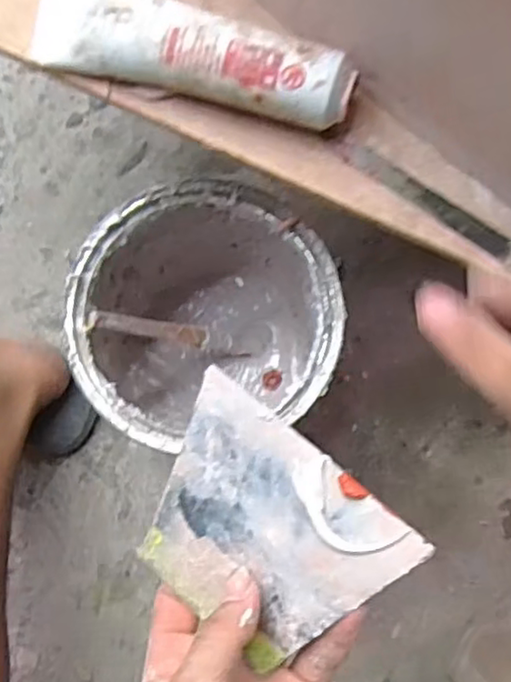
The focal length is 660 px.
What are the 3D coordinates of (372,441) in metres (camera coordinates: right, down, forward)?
(0.102, 0.088, 0.582)

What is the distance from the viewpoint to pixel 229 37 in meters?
0.317

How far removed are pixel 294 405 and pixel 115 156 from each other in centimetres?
35.1

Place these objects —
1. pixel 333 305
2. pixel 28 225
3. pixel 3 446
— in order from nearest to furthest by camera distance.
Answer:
1. pixel 333 305
2. pixel 3 446
3. pixel 28 225

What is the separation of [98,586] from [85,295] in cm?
29.6

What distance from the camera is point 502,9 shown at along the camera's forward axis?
0.235m

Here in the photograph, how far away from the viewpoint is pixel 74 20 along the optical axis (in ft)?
1.100

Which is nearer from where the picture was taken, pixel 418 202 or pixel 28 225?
pixel 418 202

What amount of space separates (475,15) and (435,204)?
0.337 feet

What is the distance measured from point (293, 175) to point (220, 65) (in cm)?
6.3

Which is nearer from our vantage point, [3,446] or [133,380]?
[3,446]

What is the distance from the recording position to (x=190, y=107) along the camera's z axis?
1.137 ft

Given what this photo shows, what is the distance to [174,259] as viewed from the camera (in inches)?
20.58

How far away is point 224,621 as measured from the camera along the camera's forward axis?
0.263 meters

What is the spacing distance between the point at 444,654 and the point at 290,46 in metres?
0.490

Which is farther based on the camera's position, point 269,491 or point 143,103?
point 143,103

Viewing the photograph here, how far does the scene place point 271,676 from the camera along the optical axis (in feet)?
0.948

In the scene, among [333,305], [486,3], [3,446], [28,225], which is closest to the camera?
[486,3]

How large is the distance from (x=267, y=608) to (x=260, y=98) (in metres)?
0.235

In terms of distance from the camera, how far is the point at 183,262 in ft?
1.739

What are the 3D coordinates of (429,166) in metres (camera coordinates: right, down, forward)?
(0.088, -0.088, 0.341)

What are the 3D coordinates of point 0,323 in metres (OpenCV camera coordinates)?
(-0.233, -0.016, 0.599)

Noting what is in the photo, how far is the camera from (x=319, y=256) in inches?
15.81
